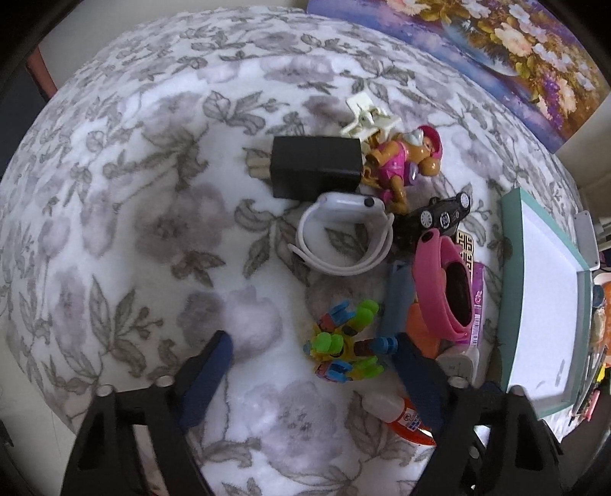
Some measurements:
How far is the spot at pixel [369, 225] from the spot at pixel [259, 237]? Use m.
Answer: Close to 0.074 m.
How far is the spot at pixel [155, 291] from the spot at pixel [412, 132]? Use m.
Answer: Close to 0.209 m.
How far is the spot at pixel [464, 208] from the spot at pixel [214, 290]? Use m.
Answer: Close to 0.175 m.
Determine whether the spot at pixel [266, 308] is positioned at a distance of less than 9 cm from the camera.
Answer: No.
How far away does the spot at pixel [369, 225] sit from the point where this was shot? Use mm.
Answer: Depth: 154 mm.
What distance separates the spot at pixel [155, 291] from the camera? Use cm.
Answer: Looks like 12.8 cm.
